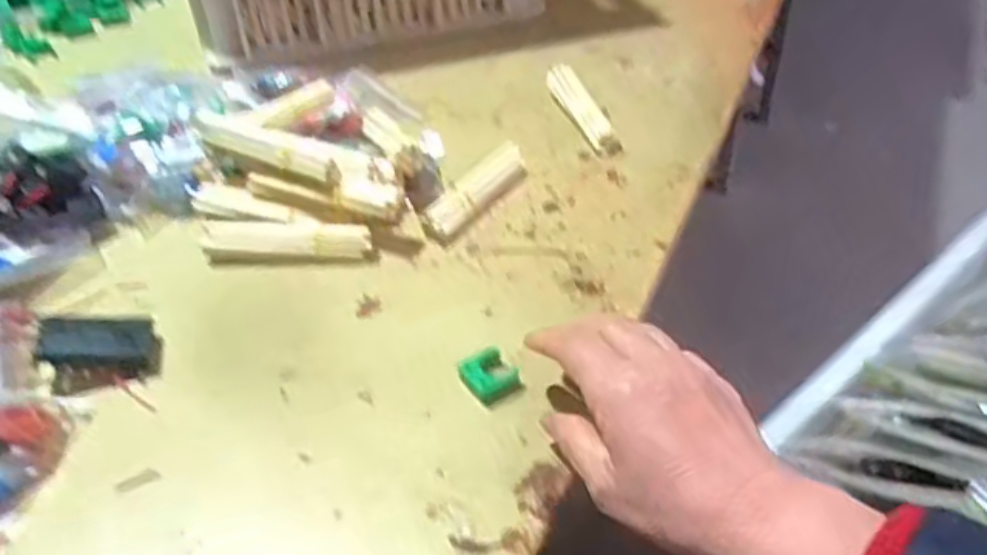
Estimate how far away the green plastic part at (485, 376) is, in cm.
46.8
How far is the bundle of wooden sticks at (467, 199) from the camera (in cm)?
59.1
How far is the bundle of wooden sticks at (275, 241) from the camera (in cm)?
55.6
